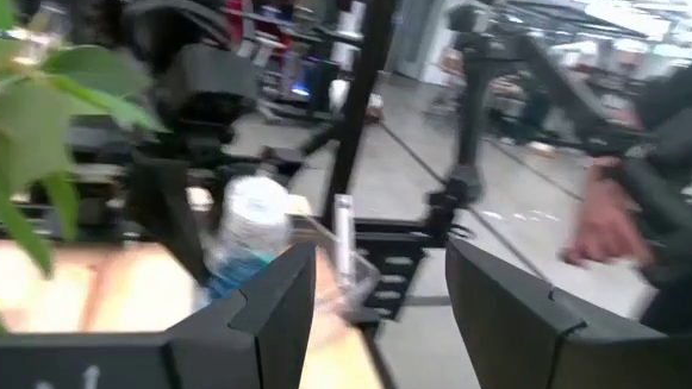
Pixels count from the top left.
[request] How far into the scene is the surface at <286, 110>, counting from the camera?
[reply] Estimated at 412.1 cm.
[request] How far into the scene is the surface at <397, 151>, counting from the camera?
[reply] Estimated at 408.7 cm.
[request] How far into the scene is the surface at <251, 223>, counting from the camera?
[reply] Estimated at 20.2 cm.
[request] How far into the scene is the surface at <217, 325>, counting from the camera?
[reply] Estimated at 6.2 cm.
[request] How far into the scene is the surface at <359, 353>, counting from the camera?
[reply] Estimated at 50.0 cm.
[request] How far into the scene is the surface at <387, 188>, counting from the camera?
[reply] Estimated at 317.2 cm.
